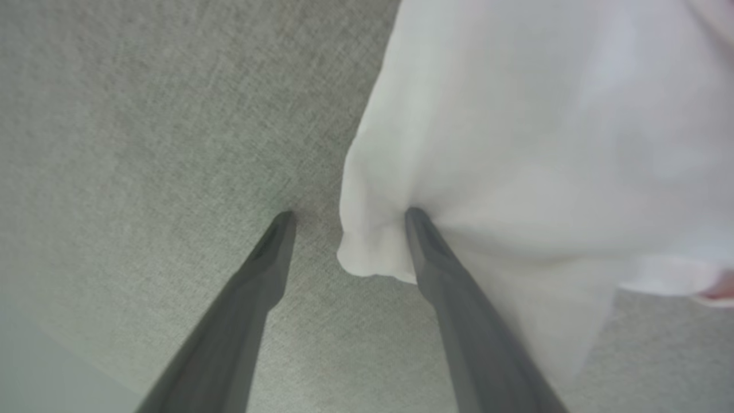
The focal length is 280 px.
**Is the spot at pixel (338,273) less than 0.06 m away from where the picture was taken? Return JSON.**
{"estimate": false}

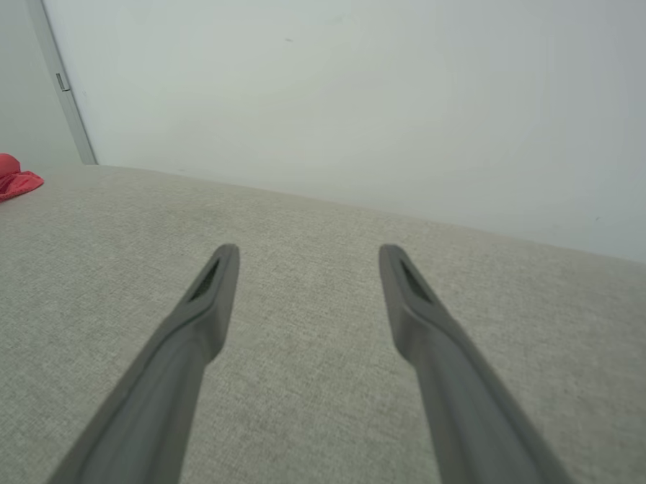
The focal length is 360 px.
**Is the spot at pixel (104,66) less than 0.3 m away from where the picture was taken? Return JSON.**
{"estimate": false}

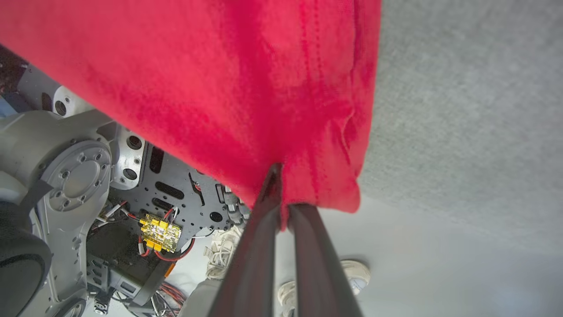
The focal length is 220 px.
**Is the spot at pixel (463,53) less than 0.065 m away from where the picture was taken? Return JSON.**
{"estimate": false}

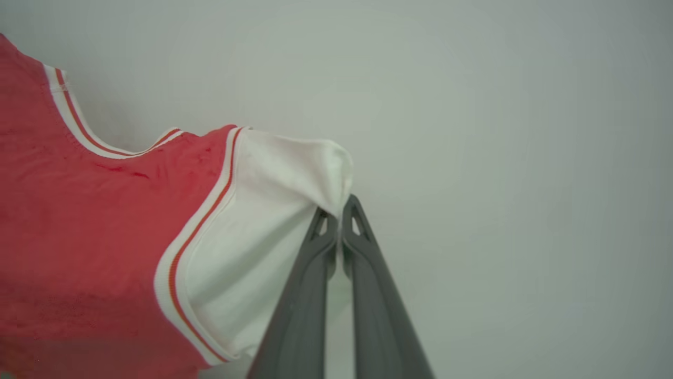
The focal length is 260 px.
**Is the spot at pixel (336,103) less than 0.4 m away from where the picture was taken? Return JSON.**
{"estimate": true}

